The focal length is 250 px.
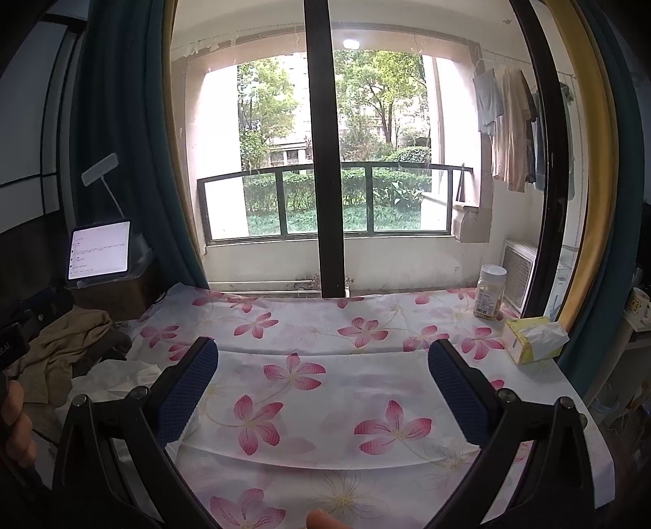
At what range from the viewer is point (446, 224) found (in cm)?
203.7

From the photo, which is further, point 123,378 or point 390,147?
point 390,147

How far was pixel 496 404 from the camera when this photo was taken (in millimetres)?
61

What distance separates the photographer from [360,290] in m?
2.172

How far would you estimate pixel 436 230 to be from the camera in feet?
6.875

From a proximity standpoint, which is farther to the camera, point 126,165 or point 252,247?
point 252,247

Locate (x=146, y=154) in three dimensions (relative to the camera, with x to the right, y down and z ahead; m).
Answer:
(-0.447, -0.296, 0.470)

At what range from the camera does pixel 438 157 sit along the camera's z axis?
1901mm

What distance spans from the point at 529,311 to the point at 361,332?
0.794 meters

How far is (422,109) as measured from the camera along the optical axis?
68.86 inches

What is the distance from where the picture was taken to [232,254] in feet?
7.027

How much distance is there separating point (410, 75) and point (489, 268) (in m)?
2.104

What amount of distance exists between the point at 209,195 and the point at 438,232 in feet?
6.844

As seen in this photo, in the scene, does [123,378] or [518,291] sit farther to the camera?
[518,291]

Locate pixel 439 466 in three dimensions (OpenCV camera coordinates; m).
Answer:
(0.145, 0.242, 0.216)

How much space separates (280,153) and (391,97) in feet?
3.617

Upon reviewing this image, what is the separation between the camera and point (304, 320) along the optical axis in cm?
57.3

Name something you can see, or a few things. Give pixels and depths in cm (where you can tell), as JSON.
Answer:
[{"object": "tan garment", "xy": [65, 342]}, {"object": "plastic jar", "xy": [490, 291], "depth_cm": 46.1}, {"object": "flowered cloth", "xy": [325, 399], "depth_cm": 35.5}, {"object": "yellow tissue box", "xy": [529, 340], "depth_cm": 31.9}, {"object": "white garment", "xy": [118, 379]}]
